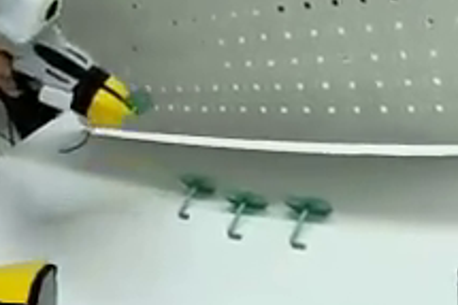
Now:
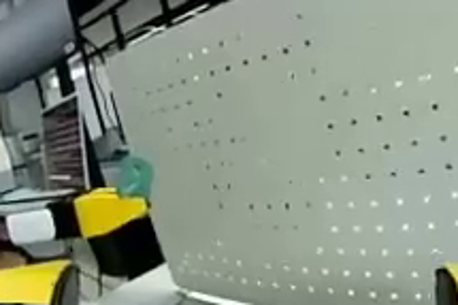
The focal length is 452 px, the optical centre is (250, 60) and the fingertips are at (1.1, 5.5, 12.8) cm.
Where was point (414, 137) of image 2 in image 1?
out of view
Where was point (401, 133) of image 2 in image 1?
out of view
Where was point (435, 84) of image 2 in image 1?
out of view
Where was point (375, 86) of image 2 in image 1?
out of view
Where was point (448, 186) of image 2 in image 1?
[334, 22]
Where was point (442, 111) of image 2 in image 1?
out of view
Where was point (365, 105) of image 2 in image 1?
out of view
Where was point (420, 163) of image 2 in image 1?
out of view
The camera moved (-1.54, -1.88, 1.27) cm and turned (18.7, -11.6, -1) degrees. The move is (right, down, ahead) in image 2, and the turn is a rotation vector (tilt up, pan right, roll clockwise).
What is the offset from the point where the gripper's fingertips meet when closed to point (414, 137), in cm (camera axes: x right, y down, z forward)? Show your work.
In image 1: out of view, so can't triangulate
Estimated depth: about 35.2 cm
Right of the camera: about 13.5 cm
Down from the camera: about 6.4 cm
From the fingertips = (right, down, depth) - fingertips = (13.5, 6.4, 35.2) - (1.1, 5.5, 12.8) = (12.4, 0.9, 22.4) cm
Is that point where the fingertips would close? no
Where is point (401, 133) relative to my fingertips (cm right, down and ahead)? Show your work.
In image 1: out of view, so can't triangulate
Estimated depth: about 35.9 cm
Right of the camera: about 12.6 cm
Down from the camera: about 6.1 cm
From the fingertips = (right, down, depth) - fingertips = (12.6, 6.1, 35.9) - (1.1, 5.5, 12.8) = (11.5, 0.6, 23.1) cm
Is that point where the fingertips would close? no
